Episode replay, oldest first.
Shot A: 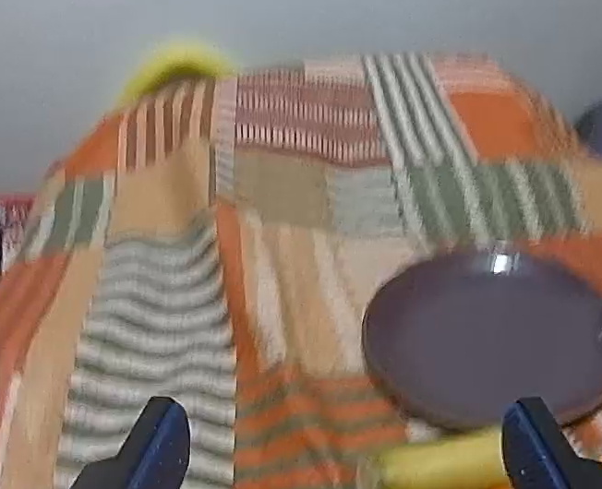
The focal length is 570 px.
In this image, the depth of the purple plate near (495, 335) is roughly 40 centimeters.
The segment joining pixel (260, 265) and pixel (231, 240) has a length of 4 centimeters.
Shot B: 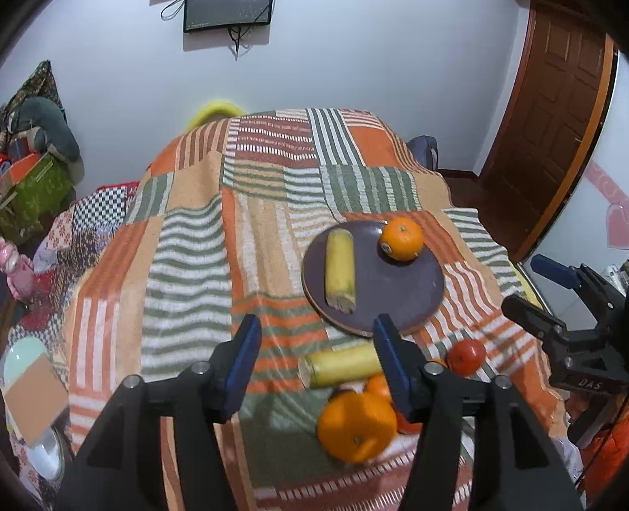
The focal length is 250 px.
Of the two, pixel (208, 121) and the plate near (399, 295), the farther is pixel (208, 121).
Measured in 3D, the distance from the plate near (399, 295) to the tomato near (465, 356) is 12 centimeters.
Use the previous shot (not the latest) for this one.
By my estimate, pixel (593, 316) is 39 centimeters from the camera.
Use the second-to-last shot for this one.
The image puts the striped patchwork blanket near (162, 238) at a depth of 51 centimeters.
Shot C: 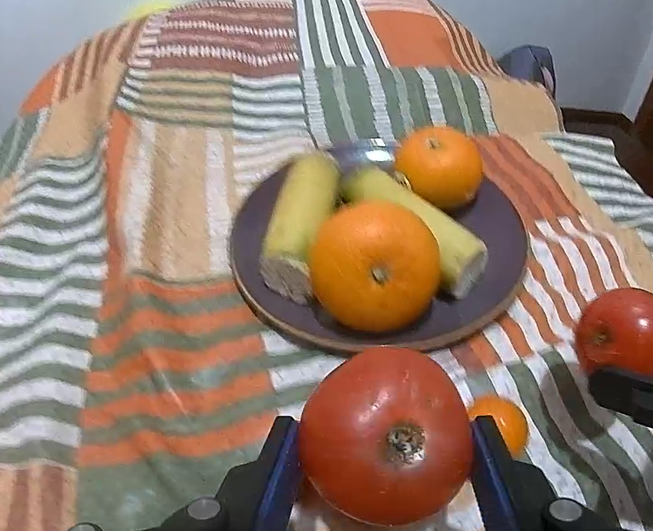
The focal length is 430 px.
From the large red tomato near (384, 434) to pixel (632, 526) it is 15 centimeters.
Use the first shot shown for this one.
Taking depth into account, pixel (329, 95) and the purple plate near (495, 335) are 42 centimeters apart.
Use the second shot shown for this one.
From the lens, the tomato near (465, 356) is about 21 centimeters away.
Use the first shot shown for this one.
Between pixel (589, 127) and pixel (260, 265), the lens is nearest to pixel (260, 265).
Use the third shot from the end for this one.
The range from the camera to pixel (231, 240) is 46 centimeters.
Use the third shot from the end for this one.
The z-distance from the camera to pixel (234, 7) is 131 centimeters.
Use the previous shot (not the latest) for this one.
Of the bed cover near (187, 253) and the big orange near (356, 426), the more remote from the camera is the bed cover.
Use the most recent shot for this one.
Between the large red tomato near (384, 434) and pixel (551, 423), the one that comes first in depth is the large red tomato near (384, 434).
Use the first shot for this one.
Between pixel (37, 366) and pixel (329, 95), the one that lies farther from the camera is pixel (329, 95).
